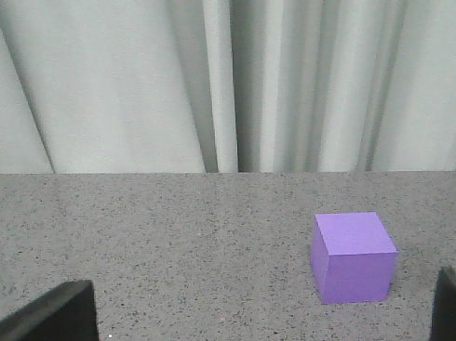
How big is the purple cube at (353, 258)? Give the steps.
True size ≈ 8.2 cm
Edges: (351, 212), (355, 301)
Size in the image = √((355 - 351)² + (301 - 212)²) = 89 px
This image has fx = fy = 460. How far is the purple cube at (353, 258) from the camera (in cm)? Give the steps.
Depth = focal length × true size / size in the image = 460 × 8.2 / 89 = 42.4 cm
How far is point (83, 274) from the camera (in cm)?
44.6
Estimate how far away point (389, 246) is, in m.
0.399
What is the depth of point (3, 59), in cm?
51.2
